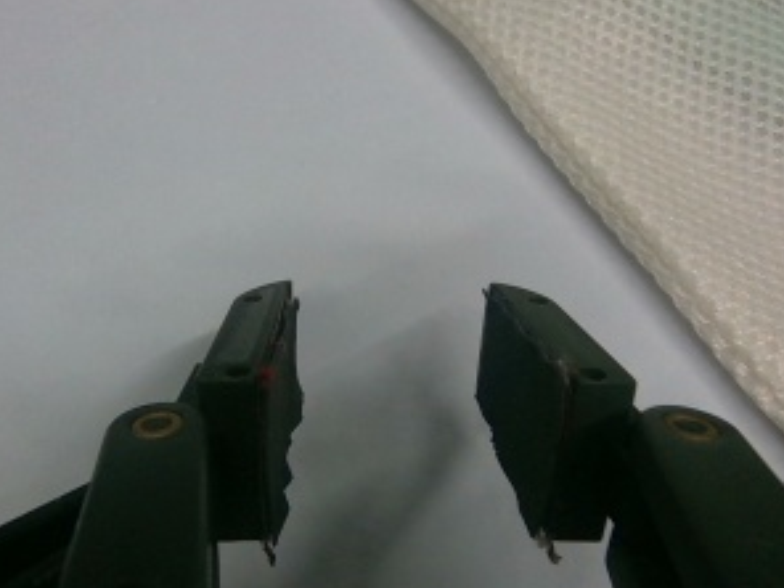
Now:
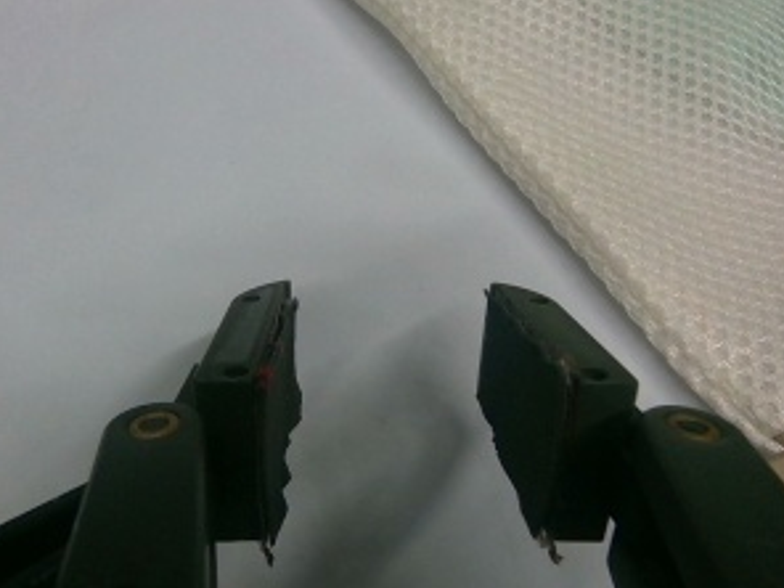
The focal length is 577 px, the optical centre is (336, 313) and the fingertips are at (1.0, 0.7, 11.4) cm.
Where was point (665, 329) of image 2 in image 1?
[734, 347]
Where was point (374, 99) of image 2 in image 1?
[442, 106]
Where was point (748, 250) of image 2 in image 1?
out of view
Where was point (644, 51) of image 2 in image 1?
[717, 69]
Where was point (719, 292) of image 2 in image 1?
out of view
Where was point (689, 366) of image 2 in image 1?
[759, 386]
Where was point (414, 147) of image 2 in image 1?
[481, 155]
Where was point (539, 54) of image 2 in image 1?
[610, 68]
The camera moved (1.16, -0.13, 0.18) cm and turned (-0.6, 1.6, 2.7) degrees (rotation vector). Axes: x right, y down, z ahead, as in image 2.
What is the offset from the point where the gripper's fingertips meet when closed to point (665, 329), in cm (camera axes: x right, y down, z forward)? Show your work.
Match in image 1: (734, 347)
Lens distortion: small
With the camera's turn undone = (734, 347) rotated by (0.6, -1.6, -2.7) degrees = (712, 322)
Shift in x = 712 - 665 = 47 px
Pixels from centre = 712 - 336 = 376 px
Depth = (focal length · move right - pixels from centre · move ahead) / shift = (577 · 1.16 - 376 · 0.18) / 47 = (669.32 - 67.68) / 47 = 601.64 / 47 = 12.8 cm
Right of the camera = (x - centre x) · depth / focal length = (665 - 336) · 12.8 / 577 = 7.3 cm
Down from the camera = (y - centre y) · depth / focal length = (329 - 313) · 12.8 / 577 = 0.4 cm
From the fingertips = (right, down, depth) - fingertips = (7.3, 0.4, 12.8) - (1.0, 0.7, 11.4) = (6.3, -0.3, 1.4) cm
If I closed now, would that point be between the fingertips? no
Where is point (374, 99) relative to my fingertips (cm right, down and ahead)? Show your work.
Match in image 1: (442, 106)
Lens distortion: small
With the camera's turn undone = (442, 106) rotated by (0.6, -1.6, -2.7) degrees = (416, 96)
Shift in x = 416 - 374 = 42 px
Pixels from centre = 416 - 336 = 80 px
Depth = (focal length · move right - pixels from centre · move ahead) / shift = (577 · 1.16 - 80 · 0.18) / 42 = (669.32 - 14.4) / 42 = 654.92 / 42 = 15.6 cm
Right of the camera = (x - centre x) · depth / focal length = (374 - 336) · 15.6 / 577 = 1.0 cm
Down from the camera = (y - centre y) · depth / focal length = (99 - 313) · 15.6 / 577 = -5.8 cm
From the fingertips = (right, down, depth) - fingertips = (1.0, -5.8, 15.6) - (1.0, 0.7, 11.4) = (0.0, -6.5, 4.2) cm
If I closed now, would that point be between the fingertips? no
